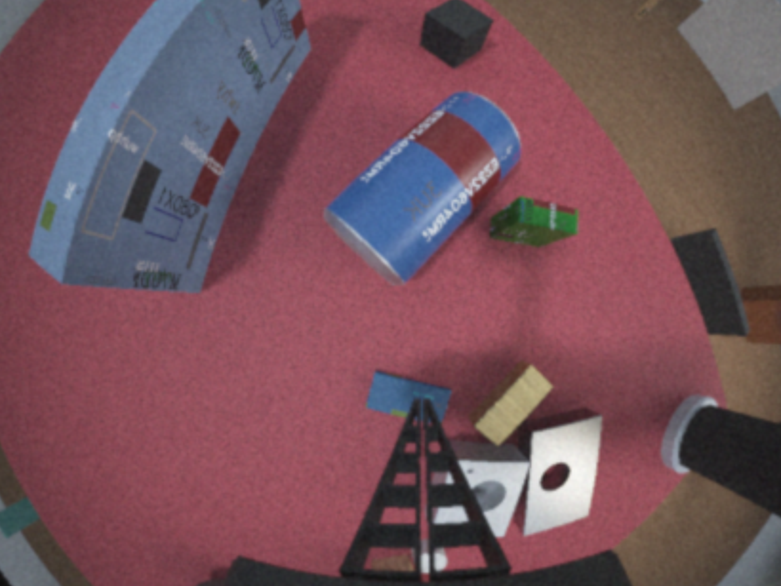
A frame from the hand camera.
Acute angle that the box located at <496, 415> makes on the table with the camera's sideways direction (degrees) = 45
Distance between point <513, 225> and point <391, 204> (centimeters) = 7.6
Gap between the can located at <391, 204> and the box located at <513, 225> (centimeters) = 1.4
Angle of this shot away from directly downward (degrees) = 1
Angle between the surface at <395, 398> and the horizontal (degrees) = 0
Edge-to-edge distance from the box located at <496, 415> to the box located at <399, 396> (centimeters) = 1.9
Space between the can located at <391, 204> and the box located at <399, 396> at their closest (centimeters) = 6.2
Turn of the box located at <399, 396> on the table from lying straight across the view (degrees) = 16
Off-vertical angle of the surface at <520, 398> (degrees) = 90
